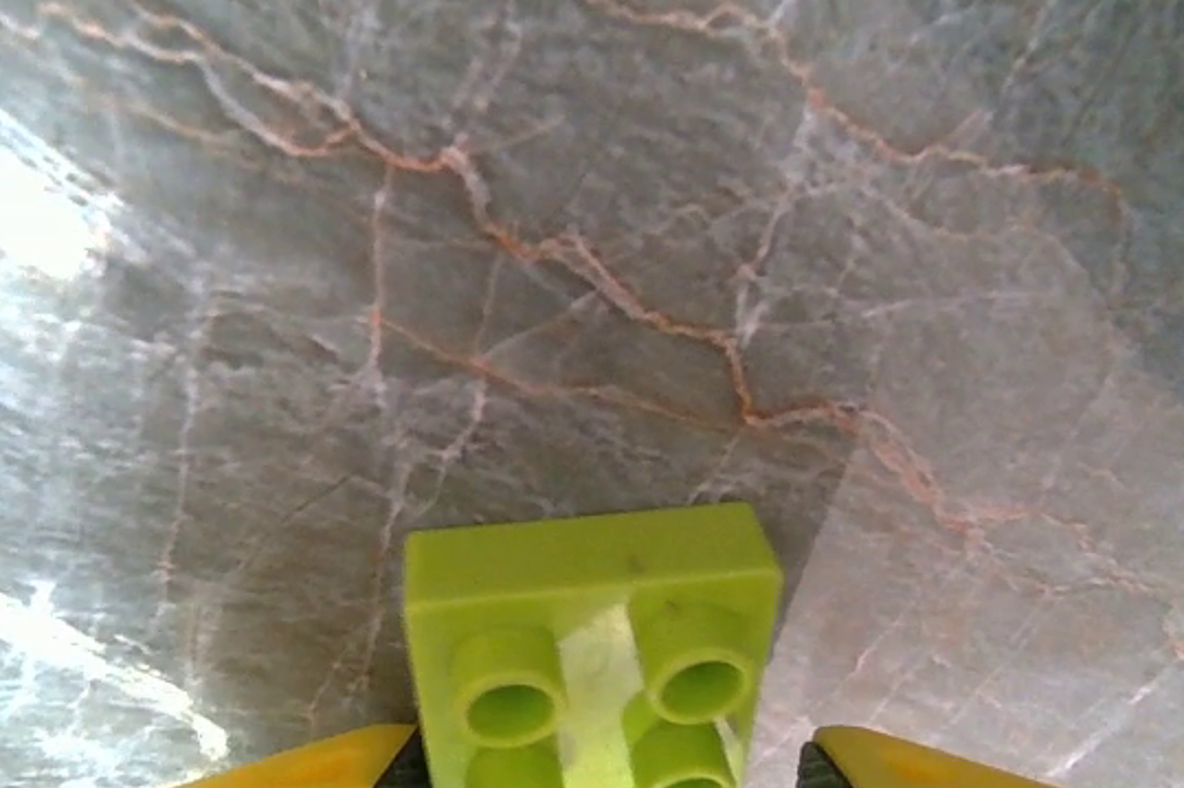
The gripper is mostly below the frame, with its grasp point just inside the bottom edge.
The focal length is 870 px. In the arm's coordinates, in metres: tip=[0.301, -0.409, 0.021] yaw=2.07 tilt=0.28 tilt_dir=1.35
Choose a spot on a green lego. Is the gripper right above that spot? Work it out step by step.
Green lego: pixel (587, 653)
Spot straight below the gripper: (615, 767)
Gap right in the picture ≈ -0.002 m
Gap up in the picture ≈ 0.025 m
Picture right, in the arm's axes = (cos(yaw), sin(yaw)) = (cos(2.07), sin(2.07)) = (-0.479, 0.878)
Picture up, in the arm's axes = (-sin(yaw), cos(yaw)) = (-0.878, -0.479)
Move = gap right * picture right + gap up * picture up = -0.002 * (-0.479, 0.878) + 0.025 * (-0.878, -0.479) = (-0.021, -0.014) m
Goal = tip + move = (0.301, -0.409) + (-0.021, -0.014) = (0.280, -0.423) m
Distance to move = sqrt((-0.021)^2 + (-0.014)^2) = 0.025 m
Lined up (within 0.02 m)? 0.025 >= 0.02, so no
